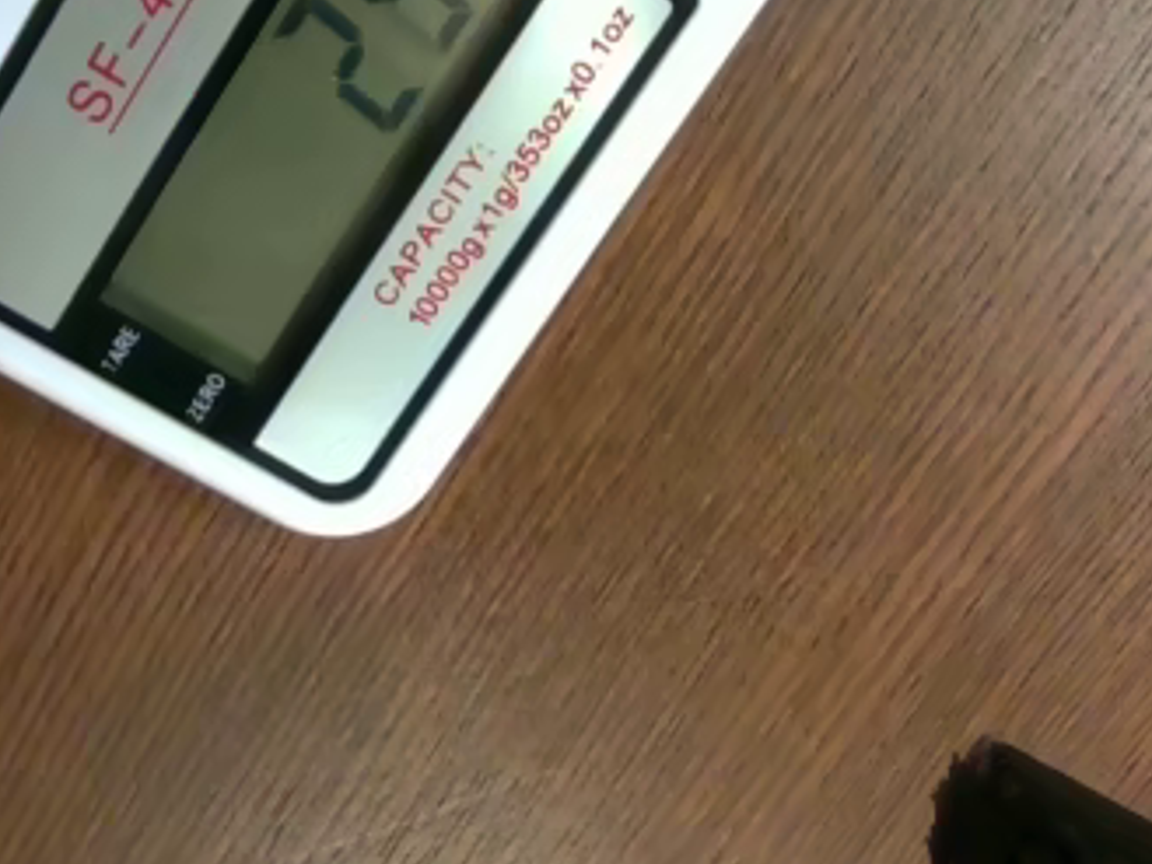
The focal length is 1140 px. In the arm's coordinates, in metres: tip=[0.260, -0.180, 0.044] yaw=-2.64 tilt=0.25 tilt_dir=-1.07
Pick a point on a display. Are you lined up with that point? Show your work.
Display: at (390, 19)
Spot straight below the gripper: (421, 567)
Error right in the picture ~ -0.003 m
Error up in the picture ~ 0.067 m
Picture right, in the arm's axes = (cos(yaw), sin(yaw)) = (cos(-2.64), sin(-2.64)) = (-0.877, -0.481)
Picture up, in the arm's axes = (-sin(yaw), cos(yaw)) = (0.481, -0.877)
Move = error right * picture right + error up * picture up = -0.003 * (-0.877, -0.481) + 0.067 * (0.481, -0.877) = (0.035, -0.057) m
Goal = tip + move = (0.260, -0.180) + (0.035, -0.057) = (0.295, -0.237) m
Distance to move = sqrt(0.035**2 + (-0.057)**2) = 0.067 m
Lined up (within 0.02 m)? 0.067 >= 0.02, so no
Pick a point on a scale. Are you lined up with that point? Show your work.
Scale: at (187, 61)
Spot straight below the gripper: (421, 567)
Error right in the picture ~ -0.024 m
Error up in the picture ~ 0.062 m
Picture right, in the arm's axes = (cos(yaw), sin(yaw)) = (cos(-2.64), sin(-2.64)) = (-0.877, -0.481)
Picture up, in the arm's axes = (-sin(yaw), cos(yaw)) = (0.481, -0.877)
Move = error right * picture right + error up * picture up = -0.024 * (-0.877, -0.481) + 0.062 * (0.481, -0.877) = (0.051, -0.043) m
Goal = tip + move = (0.260, -0.180) + (0.051, -0.043) = (0.311, -0.223) m
Distance to move = sqrt(0.051**2 + (-0.043)**2) = 0.067 m
Lined up (within 0.02 m)? 0.067 >= 0.02, so no
